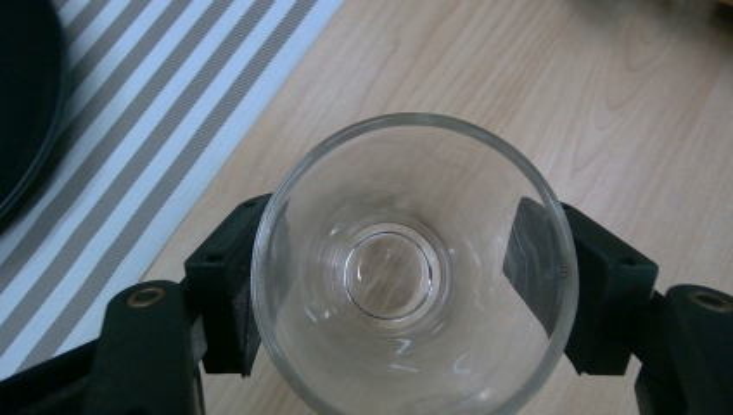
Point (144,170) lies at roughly 8.4 inches from the camera.
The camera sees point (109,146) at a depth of 8.6 inches.
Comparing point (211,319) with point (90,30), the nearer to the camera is point (211,319).
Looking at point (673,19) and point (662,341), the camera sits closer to point (662,341).
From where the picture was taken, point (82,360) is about 2.5 inches away.
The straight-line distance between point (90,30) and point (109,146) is 3.2 inches.
